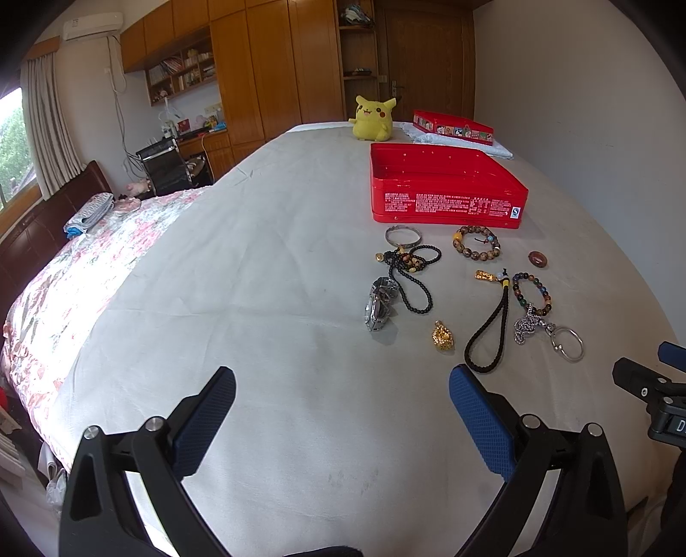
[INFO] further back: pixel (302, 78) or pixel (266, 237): Pixel (302, 78).
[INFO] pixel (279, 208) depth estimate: 43.3 cm.
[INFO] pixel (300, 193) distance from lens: 46.9 cm.
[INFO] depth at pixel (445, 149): 47.9 cm.
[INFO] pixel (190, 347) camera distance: 23.7 cm.
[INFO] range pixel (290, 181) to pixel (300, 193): 7.7 cm.
